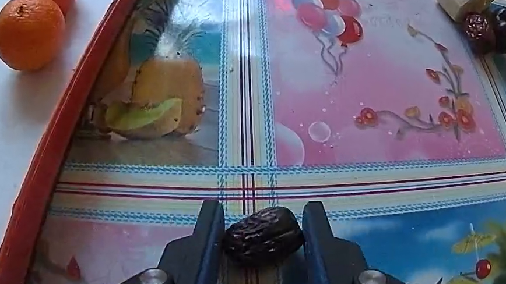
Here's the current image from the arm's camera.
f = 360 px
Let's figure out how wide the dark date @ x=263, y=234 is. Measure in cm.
About 2.5 cm.

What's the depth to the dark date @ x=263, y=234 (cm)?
About 10.8 cm.

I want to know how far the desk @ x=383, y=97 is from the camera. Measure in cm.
About 15.7 cm.

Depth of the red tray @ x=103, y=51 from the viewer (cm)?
About 13.4 cm.

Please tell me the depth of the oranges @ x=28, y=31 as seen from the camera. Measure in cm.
About 12.1 cm.

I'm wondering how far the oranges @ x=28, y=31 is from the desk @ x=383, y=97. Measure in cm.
About 15.7 cm.

